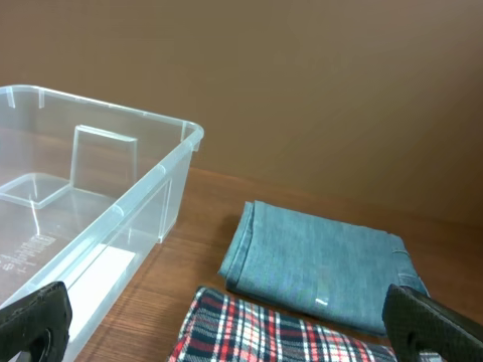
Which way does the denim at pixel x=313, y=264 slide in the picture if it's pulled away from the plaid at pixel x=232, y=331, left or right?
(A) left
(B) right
(B)

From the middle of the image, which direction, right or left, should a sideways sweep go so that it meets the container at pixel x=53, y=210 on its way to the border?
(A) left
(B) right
(A)

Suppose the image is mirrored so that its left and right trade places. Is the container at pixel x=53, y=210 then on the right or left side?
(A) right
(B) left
(A)

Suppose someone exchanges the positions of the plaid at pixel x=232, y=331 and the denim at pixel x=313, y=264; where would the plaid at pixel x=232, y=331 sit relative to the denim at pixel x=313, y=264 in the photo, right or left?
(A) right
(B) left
(A)

